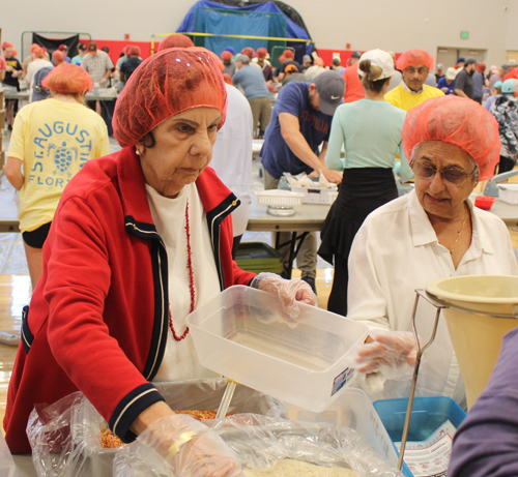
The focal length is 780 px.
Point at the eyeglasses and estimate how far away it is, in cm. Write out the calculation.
Pixel: (443, 173)
Endpoints: (412, 168), (473, 175)
Apparent size = √((473 - 412)² + (175 - 168)²) = 61 px
Actual size ≈ 13.5 cm
Distance from the camera = focal length × actual size / apparent size = 780 × 13.5 / 61 = 172.6 cm
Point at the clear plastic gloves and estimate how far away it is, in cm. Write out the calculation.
Pixel: (387, 354)
Endpoints: (355, 358), (416, 351)
Apparent size = √((416 - 355)² + (358 - 351)²) = 61 px
Actual size ≈ 11.1 cm
Distance from the camera = focal length × actual size / apparent size = 780 × 11.1 / 61 = 141.9 cm
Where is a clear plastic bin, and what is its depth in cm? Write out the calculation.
Pixel: (277, 346)
Endpoints: (188, 319), (353, 370)
Apparent size = √((353 - 188)² + (370 - 319)²) = 173 px
Actual size ≈ 31.4 cm
Distance from the camera = focal length × actual size / apparent size = 780 × 31.4 / 173 = 141.6 cm
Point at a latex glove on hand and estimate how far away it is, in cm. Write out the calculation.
Pixel: (286, 292)
Endpoints: (254, 277), (315, 305)
Apparent size = √((315 - 254)² + (305 - 277)²) = 67 px
Actual size ≈ 13.1 cm
Distance from the camera = focal length × actual size / apparent size = 780 × 13.1 / 67 = 152.5 cm
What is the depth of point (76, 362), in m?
1.211
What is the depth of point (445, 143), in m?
1.687
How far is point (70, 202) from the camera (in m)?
1.351
